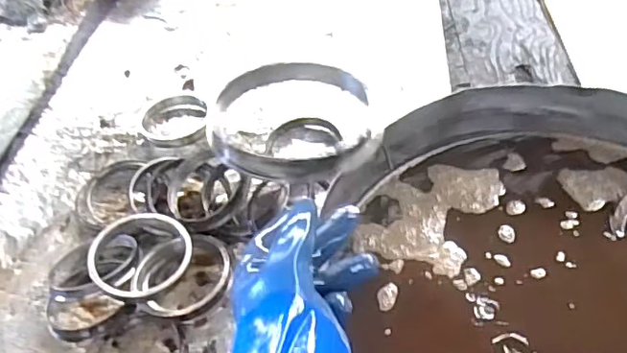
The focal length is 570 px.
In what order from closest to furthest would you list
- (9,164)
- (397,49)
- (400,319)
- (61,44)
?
(400,319) < (9,164) < (397,49) < (61,44)

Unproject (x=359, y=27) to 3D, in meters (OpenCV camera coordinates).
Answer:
(0.126, -0.414, 1.570)

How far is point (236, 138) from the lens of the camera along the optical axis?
1282 mm

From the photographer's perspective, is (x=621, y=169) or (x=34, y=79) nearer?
(x=621, y=169)

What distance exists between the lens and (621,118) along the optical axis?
2.435 ft

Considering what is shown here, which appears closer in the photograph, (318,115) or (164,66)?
(318,115)

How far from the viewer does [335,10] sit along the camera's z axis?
1669 millimetres

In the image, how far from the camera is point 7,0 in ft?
5.911

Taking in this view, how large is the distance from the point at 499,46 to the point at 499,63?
0.240ft

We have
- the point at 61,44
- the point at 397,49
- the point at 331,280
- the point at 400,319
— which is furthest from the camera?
the point at 61,44

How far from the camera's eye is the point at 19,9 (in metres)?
1.790

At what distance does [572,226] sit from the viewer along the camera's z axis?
69.0cm

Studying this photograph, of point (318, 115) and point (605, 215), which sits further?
point (318, 115)

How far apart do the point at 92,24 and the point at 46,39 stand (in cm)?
14.3

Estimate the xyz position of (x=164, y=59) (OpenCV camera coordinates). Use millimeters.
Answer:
(-415, -324, 1575)

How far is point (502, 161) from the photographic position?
0.779 m

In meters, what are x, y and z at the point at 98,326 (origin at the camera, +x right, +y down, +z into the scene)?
(-0.373, 0.260, 0.982)

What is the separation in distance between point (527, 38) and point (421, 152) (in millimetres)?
862

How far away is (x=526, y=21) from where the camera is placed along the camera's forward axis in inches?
59.73

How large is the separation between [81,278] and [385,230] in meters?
0.638

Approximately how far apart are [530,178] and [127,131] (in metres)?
0.938

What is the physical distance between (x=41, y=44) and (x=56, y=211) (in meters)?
0.740

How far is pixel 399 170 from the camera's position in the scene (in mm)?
792
